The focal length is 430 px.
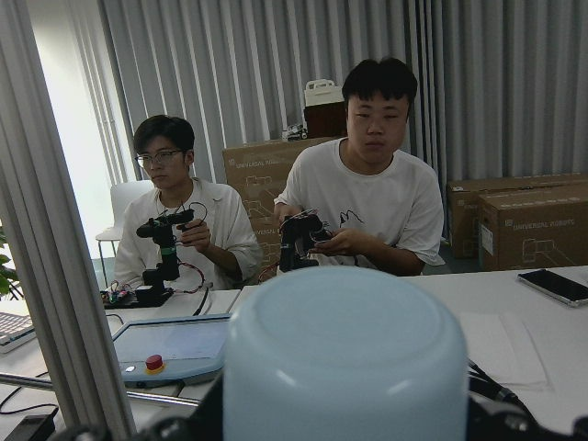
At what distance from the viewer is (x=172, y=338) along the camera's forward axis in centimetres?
87.8

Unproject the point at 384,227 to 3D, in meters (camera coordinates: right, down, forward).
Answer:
(0.282, 0.022, 1.360)

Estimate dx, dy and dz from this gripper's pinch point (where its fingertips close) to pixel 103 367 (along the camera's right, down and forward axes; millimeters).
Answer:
(-199, 85, 254)

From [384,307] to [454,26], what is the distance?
3.310 metres

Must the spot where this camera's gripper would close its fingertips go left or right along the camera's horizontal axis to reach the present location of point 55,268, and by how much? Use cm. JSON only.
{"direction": "left", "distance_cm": 23.0}

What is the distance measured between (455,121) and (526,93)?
50.8 centimetres

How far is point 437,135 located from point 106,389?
308.9cm

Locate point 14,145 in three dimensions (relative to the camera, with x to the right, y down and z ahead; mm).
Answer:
(-238, -63, 359)

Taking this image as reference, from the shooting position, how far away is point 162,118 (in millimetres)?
1391

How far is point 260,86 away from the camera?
3.138 metres

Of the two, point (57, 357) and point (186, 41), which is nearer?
point (57, 357)

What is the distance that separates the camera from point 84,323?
0.399m

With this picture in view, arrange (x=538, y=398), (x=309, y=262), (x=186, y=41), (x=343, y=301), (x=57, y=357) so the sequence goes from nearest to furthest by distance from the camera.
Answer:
(x=343, y=301) < (x=57, y=357) < (x=538, y=398) < (x=309, y=262) < (x=186, y=41)

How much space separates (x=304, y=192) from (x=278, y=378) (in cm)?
132.1

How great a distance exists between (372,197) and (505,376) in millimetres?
739

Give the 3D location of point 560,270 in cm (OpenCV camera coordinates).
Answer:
(62.7, 11.9, 100.9)

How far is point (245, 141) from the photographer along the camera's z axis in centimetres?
327.9

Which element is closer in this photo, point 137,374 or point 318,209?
point 137,374

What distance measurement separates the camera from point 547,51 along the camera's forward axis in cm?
289.6

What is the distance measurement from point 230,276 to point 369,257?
0.489m

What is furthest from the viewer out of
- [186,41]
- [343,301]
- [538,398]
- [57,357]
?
[186,41]

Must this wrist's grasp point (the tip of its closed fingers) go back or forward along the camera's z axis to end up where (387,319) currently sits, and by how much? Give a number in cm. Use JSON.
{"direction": "back", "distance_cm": 4.6}

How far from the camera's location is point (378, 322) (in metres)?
0.112

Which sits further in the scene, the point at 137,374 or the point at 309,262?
the point at 309,262

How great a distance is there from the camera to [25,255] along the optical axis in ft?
1.279

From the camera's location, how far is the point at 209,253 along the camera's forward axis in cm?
135.1

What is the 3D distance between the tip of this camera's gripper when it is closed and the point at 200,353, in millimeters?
699
